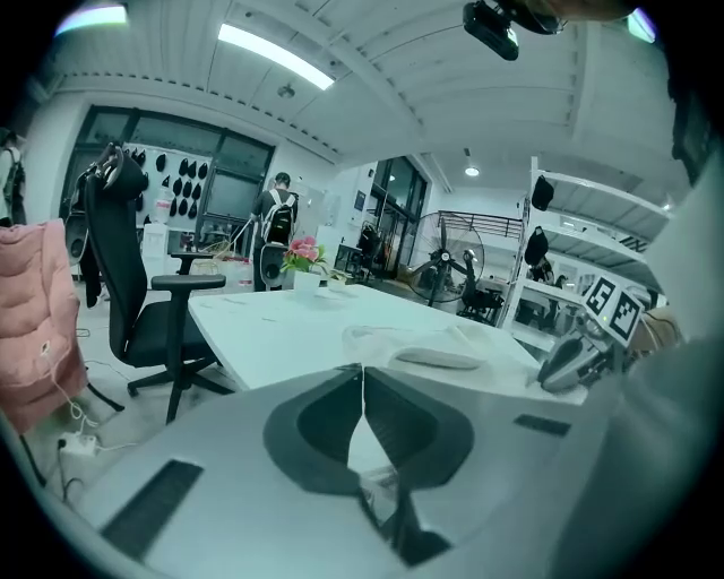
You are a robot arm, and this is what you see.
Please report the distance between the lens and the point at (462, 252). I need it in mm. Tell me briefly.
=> The range from the camera to the point at (462, 252) is 1378 millimeters.
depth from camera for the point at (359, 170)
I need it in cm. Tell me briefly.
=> The camera is separated from the point at (359, 170) by 358.8 centimeters.
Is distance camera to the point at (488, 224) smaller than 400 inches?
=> Yes
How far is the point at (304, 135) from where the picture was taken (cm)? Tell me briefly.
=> The point at (304, 135) appears at a camera distance of 240.1 centimeters.
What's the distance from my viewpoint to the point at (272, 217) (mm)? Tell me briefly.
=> From the viewpoint of this photo, the point at (272, 217) is 1580 millimeters away.
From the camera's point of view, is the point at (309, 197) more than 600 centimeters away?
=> No
